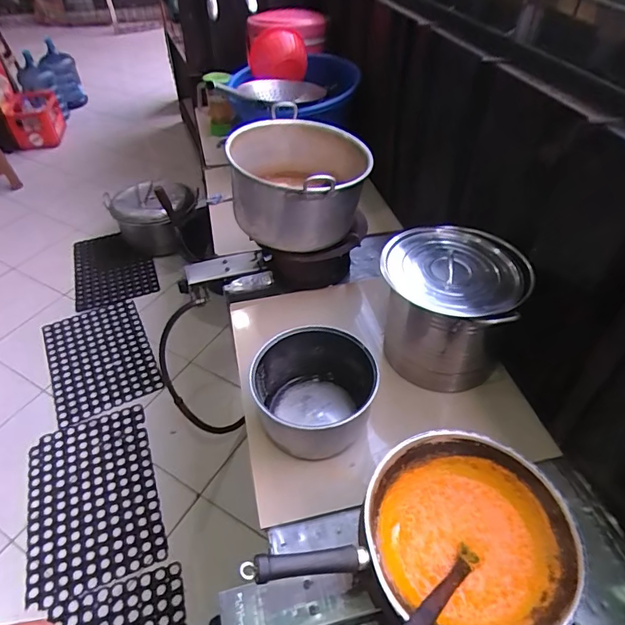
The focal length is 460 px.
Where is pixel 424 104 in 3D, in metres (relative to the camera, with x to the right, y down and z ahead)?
(0.319, -0.592, 1.301)

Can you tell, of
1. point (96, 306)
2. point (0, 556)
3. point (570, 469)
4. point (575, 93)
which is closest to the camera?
point (575, 93)

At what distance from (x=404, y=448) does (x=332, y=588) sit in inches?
9.47

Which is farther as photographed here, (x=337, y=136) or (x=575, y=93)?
(x=337, y=136)

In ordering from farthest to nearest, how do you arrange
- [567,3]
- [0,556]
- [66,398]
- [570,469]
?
[66,398] > [0,556] > [567,3] > [570,469]

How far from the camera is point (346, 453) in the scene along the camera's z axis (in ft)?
3.006

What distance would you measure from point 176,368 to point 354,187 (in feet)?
4.364

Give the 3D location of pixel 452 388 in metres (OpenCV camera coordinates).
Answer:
(0.315, 0.173, 1.030)

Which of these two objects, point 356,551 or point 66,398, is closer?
point 356,551

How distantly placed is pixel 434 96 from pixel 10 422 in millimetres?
1918

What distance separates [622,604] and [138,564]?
126.0cm

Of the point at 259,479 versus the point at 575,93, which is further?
the point at 259,479

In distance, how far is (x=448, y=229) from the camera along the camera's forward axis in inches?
39.52

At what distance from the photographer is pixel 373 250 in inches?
57.25

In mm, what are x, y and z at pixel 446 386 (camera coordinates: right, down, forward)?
(300, 165, 1020)

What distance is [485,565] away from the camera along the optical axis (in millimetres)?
658

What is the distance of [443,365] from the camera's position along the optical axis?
965mm

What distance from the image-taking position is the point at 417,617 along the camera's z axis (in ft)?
1.834

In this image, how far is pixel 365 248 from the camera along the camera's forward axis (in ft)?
4.762

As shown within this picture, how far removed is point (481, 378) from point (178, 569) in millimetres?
1070

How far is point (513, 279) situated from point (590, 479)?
0.415 meters

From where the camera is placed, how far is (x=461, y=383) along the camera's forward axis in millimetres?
1016

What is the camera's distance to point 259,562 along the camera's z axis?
0.564 m
